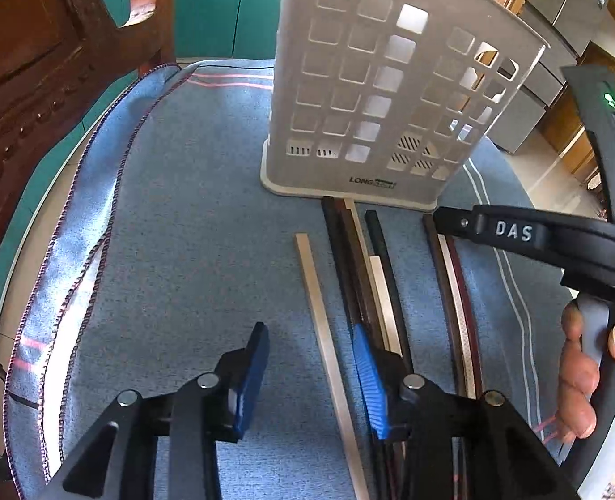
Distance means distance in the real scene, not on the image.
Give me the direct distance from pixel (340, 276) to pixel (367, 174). 6.9 cm
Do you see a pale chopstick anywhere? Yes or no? yes
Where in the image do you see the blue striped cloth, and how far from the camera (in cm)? (178, 242), 13.7 cm
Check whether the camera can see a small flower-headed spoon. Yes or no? no
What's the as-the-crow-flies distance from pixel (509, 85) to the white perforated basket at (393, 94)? 7.2 cm
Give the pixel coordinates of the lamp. I can't spot any lamp.
